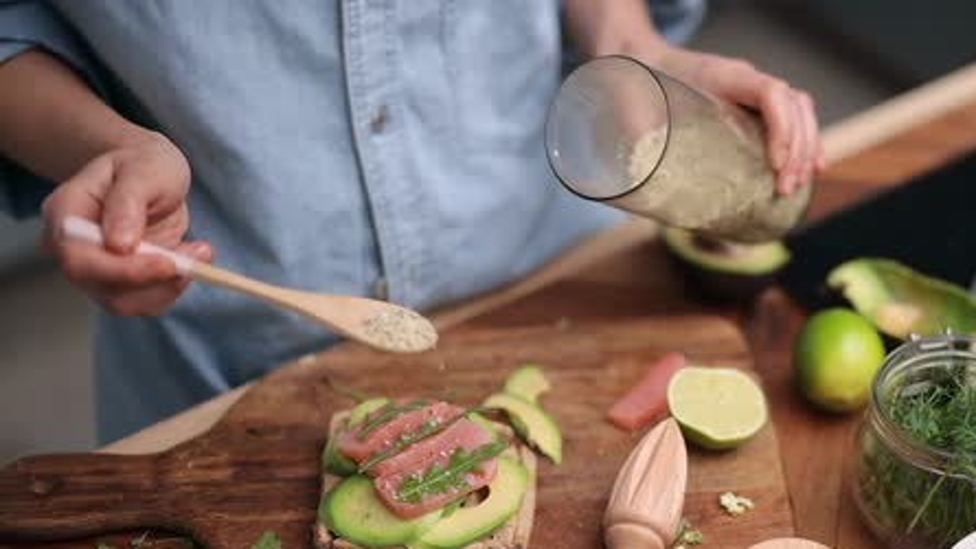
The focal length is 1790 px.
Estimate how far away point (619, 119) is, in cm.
92.4
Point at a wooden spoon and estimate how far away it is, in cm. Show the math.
Position in the image: (301, 301)
Endpoints: (64, 227), (433, 341)
Span in the image = √((433 − 64)² + (341 − 227)²) = 386 px
Actual span ≈ 18.8 cm
Depth = focal length × actual span / span in the image = 1790 × 18.8 / 386 = 87.2 cm
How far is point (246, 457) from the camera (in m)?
0.94
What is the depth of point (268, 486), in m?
0.93
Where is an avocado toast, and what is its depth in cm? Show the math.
Position in the image: (452, 528)
Endpoints: (314, 528), (534, 508)
Span in the image = √((534 − 314)² + (528 − 508)²) = 221 px
Actual span ≈ 10.9 cm
Depth = focal length × actual span / span in the image = 1790 × 10.9 / 221 = 88.3 cm
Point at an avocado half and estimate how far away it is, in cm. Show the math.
Position in the image: (724, 264)
Endpoints: (665, 247), (775, 273)
Span in the image = √((775 − 665)² + (273 − 247)²) = 113 px
Actual span ≈ 6.5 cm
Depth = focal length × actual span / span in the image = 1790 × 6.5 / 113 = 103.0 cm
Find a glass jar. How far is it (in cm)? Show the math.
Position in the image: (667, 152)
Endpoints: (553, 99), (801, 218)
Span in the image = √((801 − 553)² + (218 − 99)²) = 275 px
Actual span ≈ 14.2 cm
Depth = focal length × actual span / span in the image = 1790 × 14.2 / 275 = 92.4 cm
